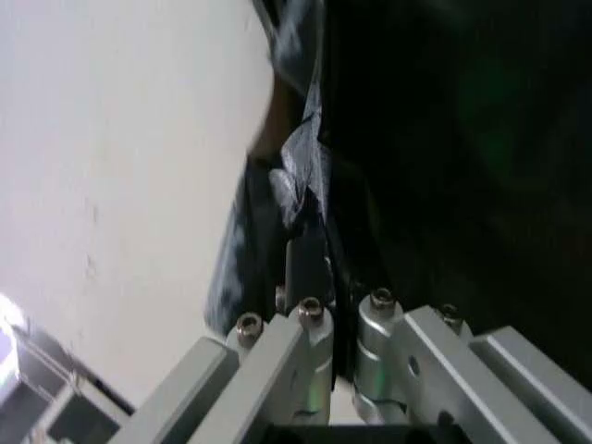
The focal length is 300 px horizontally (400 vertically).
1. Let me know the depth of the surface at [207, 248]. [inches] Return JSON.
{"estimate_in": 13.7}
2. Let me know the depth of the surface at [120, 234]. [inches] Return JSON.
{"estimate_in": 15.6}
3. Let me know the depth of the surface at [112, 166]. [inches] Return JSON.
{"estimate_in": 13.4}
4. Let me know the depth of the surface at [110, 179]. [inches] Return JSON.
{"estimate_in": 13.9}
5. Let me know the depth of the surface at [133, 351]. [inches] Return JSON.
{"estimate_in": 21.6}
